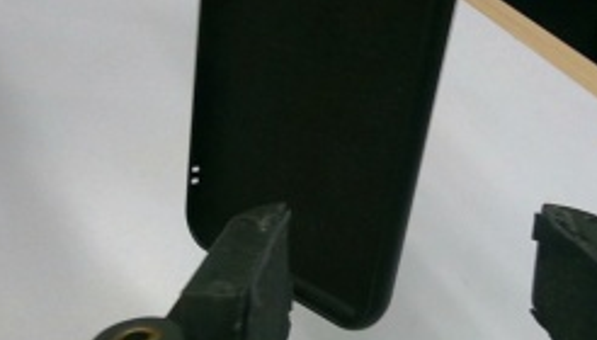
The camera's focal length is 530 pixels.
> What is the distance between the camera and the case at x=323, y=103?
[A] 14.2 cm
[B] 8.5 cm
[A] 14.2 cm
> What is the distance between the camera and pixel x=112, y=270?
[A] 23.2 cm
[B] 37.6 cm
[A] 23.2 cm
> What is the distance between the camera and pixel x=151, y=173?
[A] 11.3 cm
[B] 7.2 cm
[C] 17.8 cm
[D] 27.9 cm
[D] 27.9 cm
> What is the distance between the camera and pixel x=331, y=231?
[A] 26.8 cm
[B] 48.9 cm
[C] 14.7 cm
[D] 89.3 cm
[C] 14.7 cm
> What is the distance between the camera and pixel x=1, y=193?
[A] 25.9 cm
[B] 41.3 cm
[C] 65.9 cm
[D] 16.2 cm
[A] 25.9 cm
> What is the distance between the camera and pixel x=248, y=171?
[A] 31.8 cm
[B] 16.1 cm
[B] 16.1 cm
